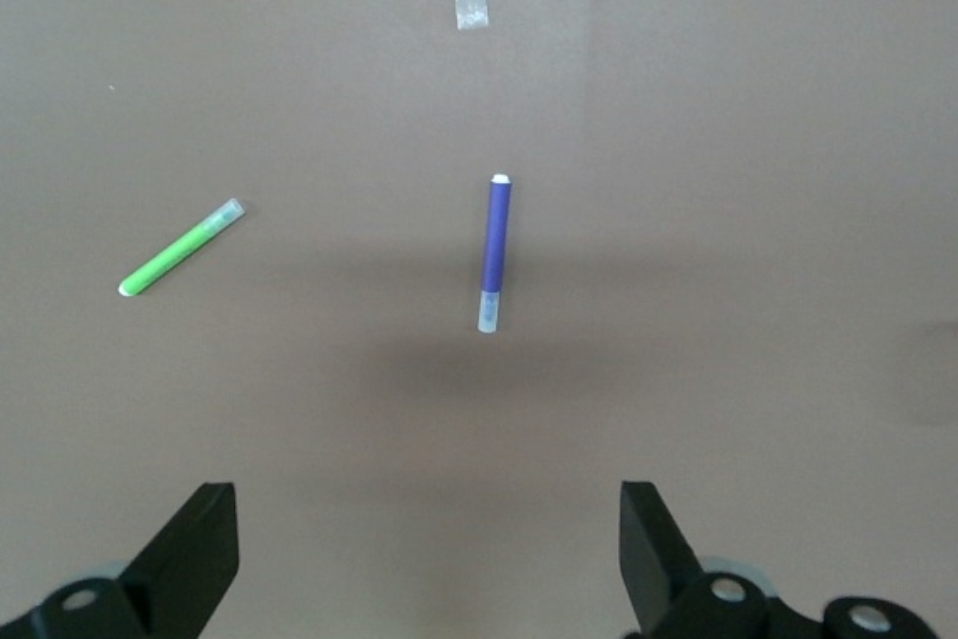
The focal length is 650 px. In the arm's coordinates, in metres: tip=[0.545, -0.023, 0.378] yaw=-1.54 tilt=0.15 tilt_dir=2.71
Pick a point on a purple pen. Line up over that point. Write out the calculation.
Purple pen: at (501, 184)
Where the gripper would land: (488, 225)
Offset right in the image ≈ 0.011 m
Offset up in the image ≈ 0.034 m
Image right, in the arm's axes = (cos(yaw), sin(yaw)) = (cos(-1.54), sin(-1.54)) = (0.031, -1.000)
Image up, in the arm's axes = (-sin(yaw), cos(yaw)) = (1.000, 0.031)
Move = offset right * image right + offset up * image up = 0.011 * (0.031, -1.000) + 0.034 * (1.000, 0.031) = (0.034, -0.010) m
Goal = tip + move = (0.545, -0.023) + (0.034, -0.010) = (0.579, -0.033) m
Distance to move = sqrt(0.034^2 + (-0.010)^2) = 0.035 m
Lined up already (within 0.02 m)? 0.035 >= 0.02, so no
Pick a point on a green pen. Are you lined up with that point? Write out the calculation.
Green pen: at (232, 211)
Where the gripper would land: (488, 225)
Offset right in the image ≈ -0.216 m
Offset up in the image ≈ 0.014 m
Image right, in the arm's axes = (cos(yaw), sin(yaw)) = (cos(-1.54), sin(-1.54)) = (0.031, -1.000)
Image up, in the arm's axes = (-sin(yaw), cos(yaw)) = (1.000, 0.031)
Move = offset right * image right + offset up * image up = -0.216 * (0.031, -1.000) + 0.014 * (1.000, 0.031) = (0.007, 0.216) m
Goal = tip + move = (0.545, -0.023) + (0.007, 0.216) = (0.552, 0.193) m
Distance to move = sqrt(0.007^2 + 0.216^2) = 0.216 m
Lined up (within 0.02 m)? 0.216 >= 0.02, so no
